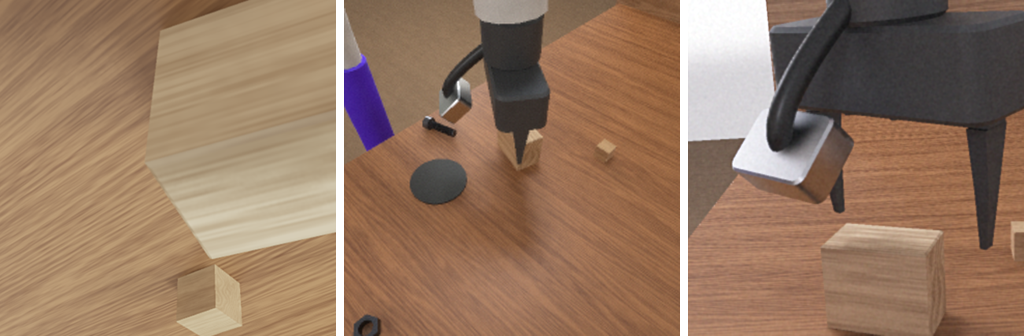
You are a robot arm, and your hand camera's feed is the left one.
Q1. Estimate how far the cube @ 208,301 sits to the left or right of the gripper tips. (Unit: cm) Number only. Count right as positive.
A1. 1.0

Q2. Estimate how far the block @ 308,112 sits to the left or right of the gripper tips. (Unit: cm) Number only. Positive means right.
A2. 3.3

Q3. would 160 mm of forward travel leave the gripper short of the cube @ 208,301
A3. no

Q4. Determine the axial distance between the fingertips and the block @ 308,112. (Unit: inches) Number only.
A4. 1.0

